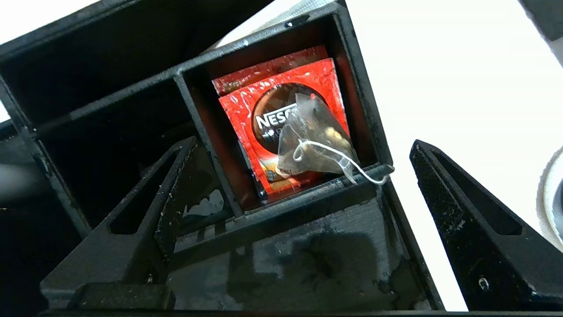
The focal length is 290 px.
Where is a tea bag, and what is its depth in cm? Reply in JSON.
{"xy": [315, 141], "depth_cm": 15.4}
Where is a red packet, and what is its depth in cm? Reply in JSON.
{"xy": [268, 114], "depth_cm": 16.1}
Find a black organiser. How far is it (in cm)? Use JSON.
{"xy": [282, 207], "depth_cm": 14.6}
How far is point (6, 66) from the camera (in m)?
0.13
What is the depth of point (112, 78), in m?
0.17
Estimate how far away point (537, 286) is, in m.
0.06
